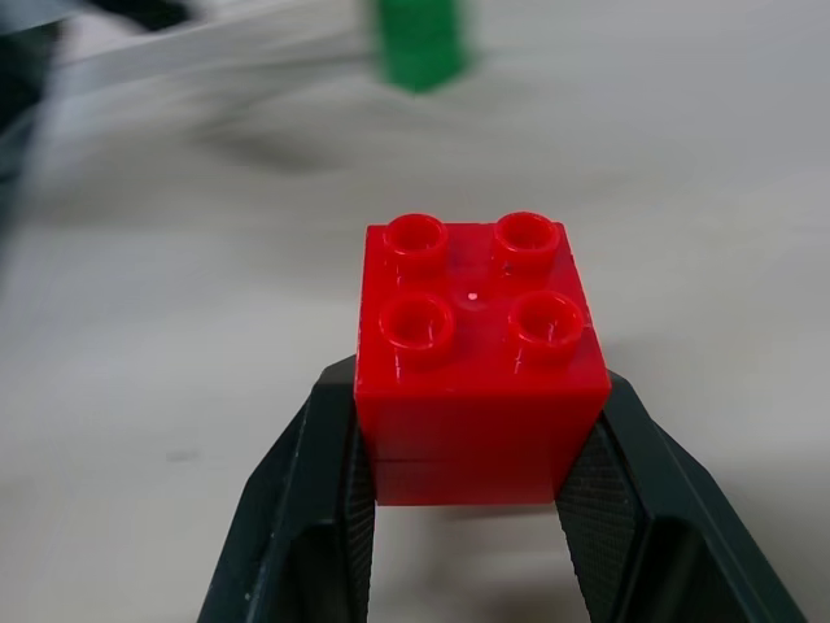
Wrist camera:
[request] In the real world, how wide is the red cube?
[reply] 3.2 cm.
